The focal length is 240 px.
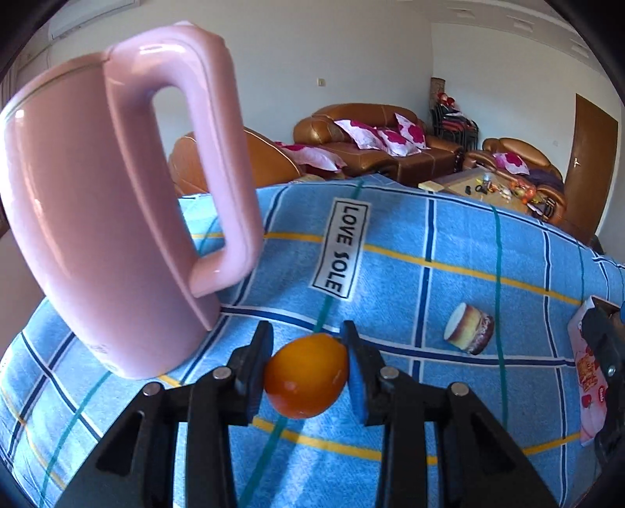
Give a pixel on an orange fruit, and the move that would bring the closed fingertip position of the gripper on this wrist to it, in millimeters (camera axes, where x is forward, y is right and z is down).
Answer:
[307,375], offset (-45, 1, 7)

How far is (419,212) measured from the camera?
208 mm

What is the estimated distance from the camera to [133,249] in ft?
0.35

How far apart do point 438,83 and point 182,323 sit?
15.337ft

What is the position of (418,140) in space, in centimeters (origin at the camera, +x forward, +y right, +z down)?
(229.7, 132.7, -149.3)

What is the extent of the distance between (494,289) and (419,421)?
0.609 ft

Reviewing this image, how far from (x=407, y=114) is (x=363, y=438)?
340.2 cm

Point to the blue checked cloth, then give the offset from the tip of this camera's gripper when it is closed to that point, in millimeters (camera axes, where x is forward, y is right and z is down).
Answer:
(430,281), offset (54, 106, -22)

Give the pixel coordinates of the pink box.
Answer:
(586, 375)

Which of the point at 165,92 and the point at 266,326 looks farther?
the point at 165,92

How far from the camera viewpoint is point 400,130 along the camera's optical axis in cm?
227.4

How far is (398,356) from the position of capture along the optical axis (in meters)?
0.15

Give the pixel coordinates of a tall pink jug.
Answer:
(90,219)

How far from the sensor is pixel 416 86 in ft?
8.59

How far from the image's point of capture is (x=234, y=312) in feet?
0.63

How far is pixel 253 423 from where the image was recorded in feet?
0.39

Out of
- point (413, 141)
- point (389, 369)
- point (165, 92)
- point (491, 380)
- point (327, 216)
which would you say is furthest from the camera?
point (413, 141)

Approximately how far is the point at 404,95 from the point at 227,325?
12.503ft

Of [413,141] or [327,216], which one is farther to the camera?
[413,141]

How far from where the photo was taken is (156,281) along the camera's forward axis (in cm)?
12.8

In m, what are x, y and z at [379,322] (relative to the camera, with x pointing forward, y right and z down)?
(0.175, 0.057, 0.043)
